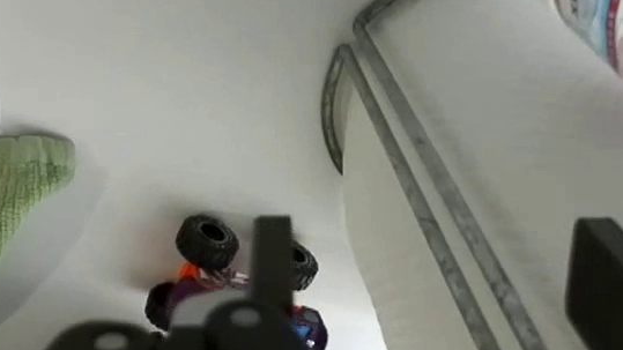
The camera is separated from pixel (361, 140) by 0.331 m.
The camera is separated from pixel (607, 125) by 0.246 m.
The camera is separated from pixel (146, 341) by 0.117 m.
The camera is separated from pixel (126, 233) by 0.391 m.
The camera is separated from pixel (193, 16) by 0.341 m.
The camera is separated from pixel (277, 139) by 0.381 m.
